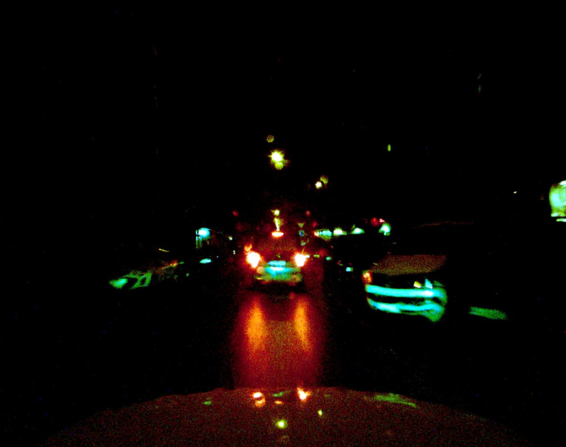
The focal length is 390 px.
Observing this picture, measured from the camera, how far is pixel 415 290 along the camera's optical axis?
21.8ft

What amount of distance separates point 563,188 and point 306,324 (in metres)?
15.7

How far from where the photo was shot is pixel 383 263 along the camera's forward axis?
7.54m

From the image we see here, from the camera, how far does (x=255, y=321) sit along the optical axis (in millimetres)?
7645

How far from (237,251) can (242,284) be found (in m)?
25.6

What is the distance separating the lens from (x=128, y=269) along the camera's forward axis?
11797 mm

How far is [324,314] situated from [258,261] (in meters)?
5.16

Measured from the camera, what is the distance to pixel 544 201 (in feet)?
57.9

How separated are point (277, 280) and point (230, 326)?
5.68m

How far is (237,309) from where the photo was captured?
29.5 feet

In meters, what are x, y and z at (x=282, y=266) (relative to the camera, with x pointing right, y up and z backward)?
(-0.03, -1.42, -13.05)

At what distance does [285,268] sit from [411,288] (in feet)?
21.9

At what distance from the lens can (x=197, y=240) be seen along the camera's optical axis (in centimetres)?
3787

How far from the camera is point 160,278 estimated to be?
1300 cm

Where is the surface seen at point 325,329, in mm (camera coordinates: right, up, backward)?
(745, -1840, -6796)

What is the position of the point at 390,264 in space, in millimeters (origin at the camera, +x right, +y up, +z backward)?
(2024, -767, -7384)

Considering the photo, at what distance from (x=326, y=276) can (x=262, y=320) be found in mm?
10129

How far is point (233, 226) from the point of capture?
72.3 metres
